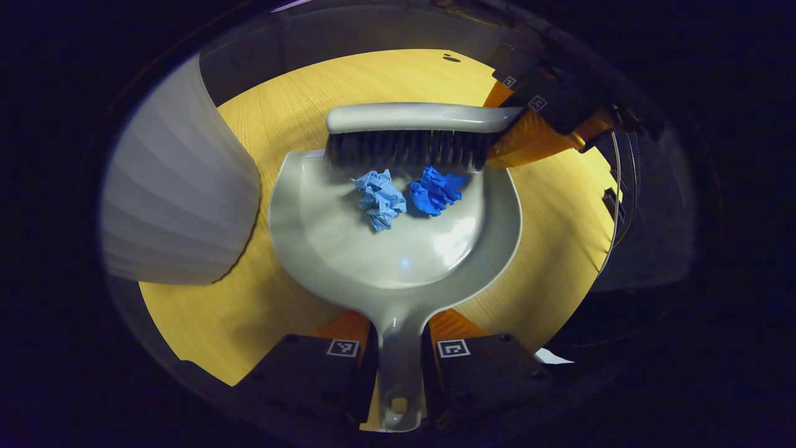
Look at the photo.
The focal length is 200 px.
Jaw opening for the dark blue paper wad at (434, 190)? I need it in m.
0.039 metres
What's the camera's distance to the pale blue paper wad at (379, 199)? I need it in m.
0.133 metres
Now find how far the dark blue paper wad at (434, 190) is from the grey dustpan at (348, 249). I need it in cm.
8.1 centimetres
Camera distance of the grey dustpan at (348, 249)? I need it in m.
0.147 metres
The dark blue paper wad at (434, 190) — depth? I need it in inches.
5.5 inches
